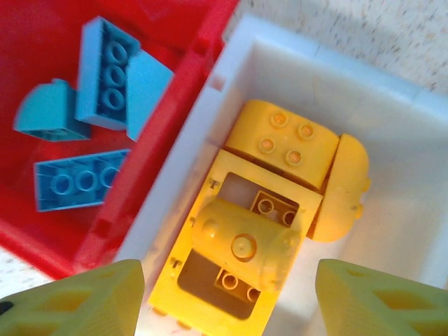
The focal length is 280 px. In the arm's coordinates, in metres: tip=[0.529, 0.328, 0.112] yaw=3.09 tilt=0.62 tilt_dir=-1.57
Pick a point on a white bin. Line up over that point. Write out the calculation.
White bin: pixel (392, 232)
Spot straight below the gripper: (231, 255)
Gap right in the picture ≈ 0.079 m
Gap up in the picture ≈ 0.010 m
Picture right, in the arm's axes = (cos(yaw), sin(yaw)) = (cos(3.09), sin(3.09)) = (-0.999, 0.052)
Picture up, in the arm's axes = (-sin(yaw), cos(yaw)) = (-0.052, -0.999)
Move = gap right · picture right + gap up · picture up = 0.079 · (-0.999, 0.052) + 0.010 · (-0.052, -0.999) = (-0.079, -0.006) m
Target = tip + move = (0.529, 0.328) + (-0.079, -0.006) = (0.450, 0.322) m
Length of the move = √((-0.079)² + (-0.006)²) = 0.079 m
Lined up already (within 0.02 m)? 0.079 ≥ 0.02, so no
